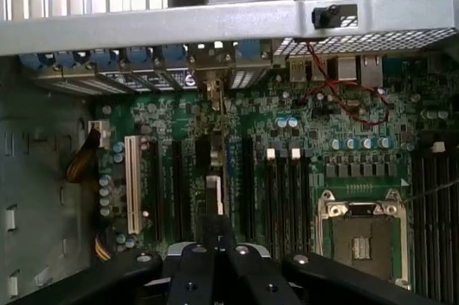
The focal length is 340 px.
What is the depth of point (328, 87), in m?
0.29
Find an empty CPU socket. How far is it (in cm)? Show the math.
Pixel: (362, 242)
Opposite edges: (319, 236), (406, 235)
Span in the image = √((406 − 319)² + (236 − 235)²) = 87 px
True span ≈ 7.3 cm
Distance from the camera = focal length × true span / span in the image = 340 × 7.3 / 87 = 28.5 cm
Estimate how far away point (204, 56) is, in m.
0.20
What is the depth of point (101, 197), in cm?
31.0
